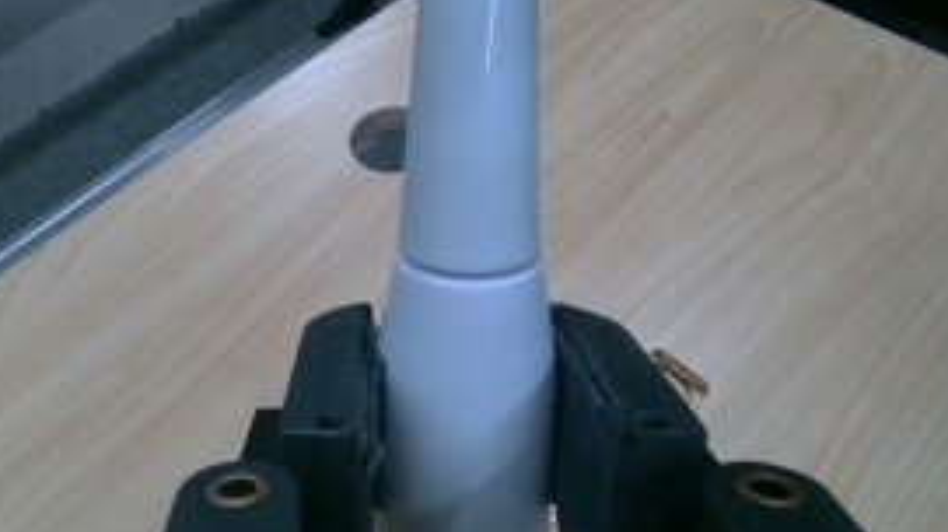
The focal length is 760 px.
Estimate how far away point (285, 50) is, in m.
1.354
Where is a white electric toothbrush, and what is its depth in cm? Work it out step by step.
Position in the image: (467, 320)
Edge pixels: (382, 323), (550, 327)
Size in the image = √((550 - 382)² + (327 - 323)²) = 168 px
Actual size ≈ 2.0 cm
Depth = focal length × actual size / size in the image = 760 × 2.0 / 168 = 9.0 cm
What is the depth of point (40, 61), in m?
1.384
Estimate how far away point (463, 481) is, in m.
0.092
